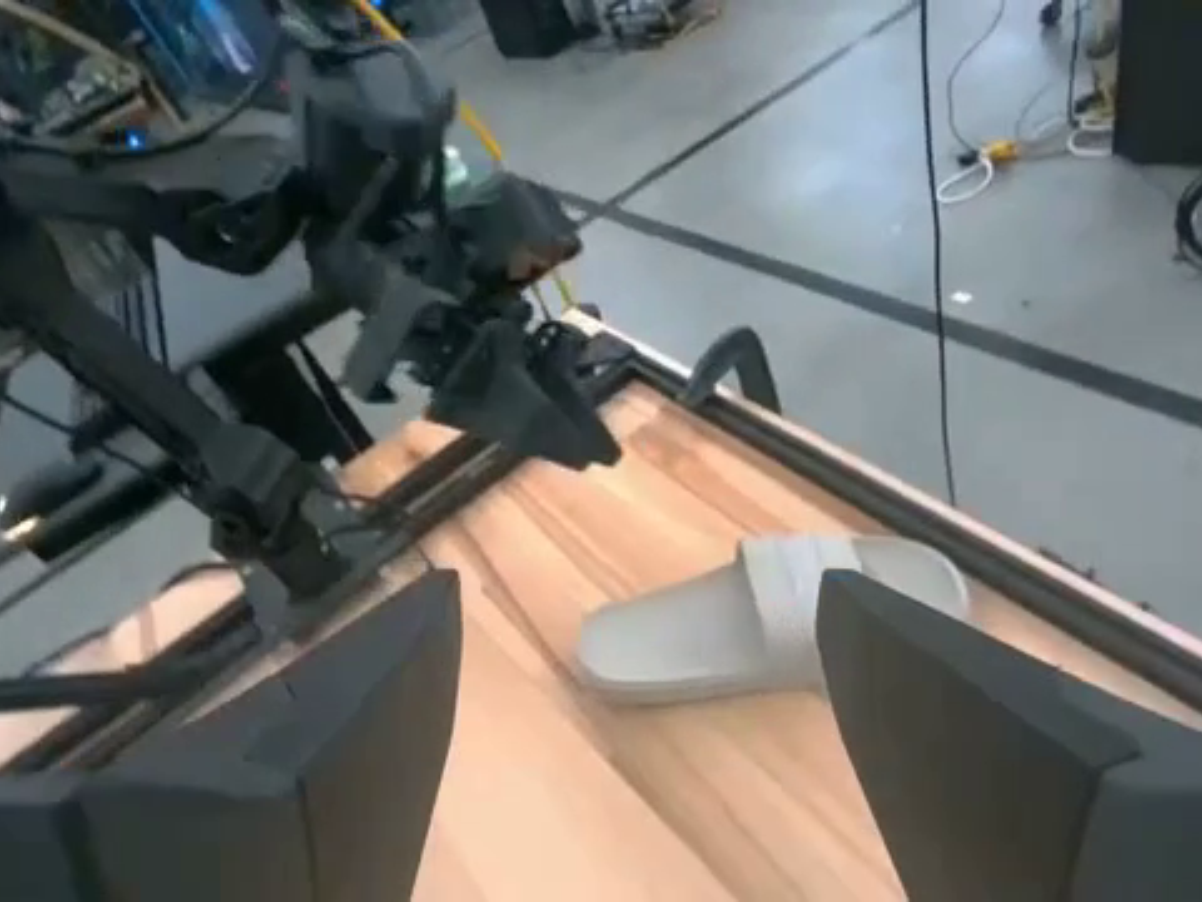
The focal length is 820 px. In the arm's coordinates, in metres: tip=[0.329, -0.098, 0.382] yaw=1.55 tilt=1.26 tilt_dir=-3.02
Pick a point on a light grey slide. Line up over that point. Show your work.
Light grey slide: at (770, 622)
Where the gripper would land: below the picture
Error right in the picture ≈ -0.026 m
Error up in the picture ≈ 0.253 m
Picture right, in the arm's axes = (cos(yaw), sin(yaw)) = (cos(1.55), sin(1.55)) = (0.021, 1.000)
Picture up, in the arm's axes = (-sin(yaw), cos(yaw)) = (-1.000, 0.021)
Move = error right * picture right + error up * picture up = -0.026 * (0.021, 1.000) + 0.253 * (-1.000, 0.021) = (-0.254, -0.021) m
New position = tip + move = (0.329, -0.098) + (-0.254, -0.021) = (0.075, -0.119) m
Length of the move = sqrt((-0.254)^2 + (-0.021)^2) = 0.255 m
Lined up before moving (within 0.02 m)? 0.255 >= 0.02, so no
